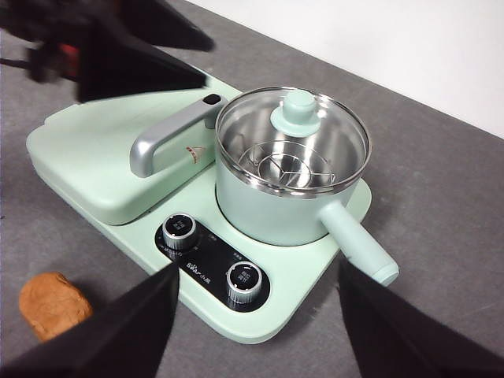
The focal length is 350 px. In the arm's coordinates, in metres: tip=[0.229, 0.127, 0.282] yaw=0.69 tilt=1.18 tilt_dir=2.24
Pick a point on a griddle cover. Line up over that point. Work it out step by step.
Griddle cover: pixel (194, 153)
Going straight down, the gripper lands: below the picture
Offset right in the picture ≈ -0.067 m
Offset up in the picture ≈ 0.257 m
Picture right, in the arm's axes = (cos(yaw), sin(yaw)) = (cos(0.69), sin(0.69)) = (0.771, 0.637)
Picture up, in the arm's axes = (-sin(yaw), cos(yaw)) = (-0.637, 0.771)
Move = offset right × picture right + offset up × picture up = -0.067 × (0.771, 0.637) + 0.257 × (-0.637, 0.771) = (-0.215, 0.155) m
Goal = tip + move = (0.229, 0.127) + (-0.215, 0.155) = (0.014, 0.282) m
Length of the move = √((-0.215)² + 0.155²) = 0.265 m
Already lined up (within 0.02 m)? 0.265 ≥ 0.02, so no
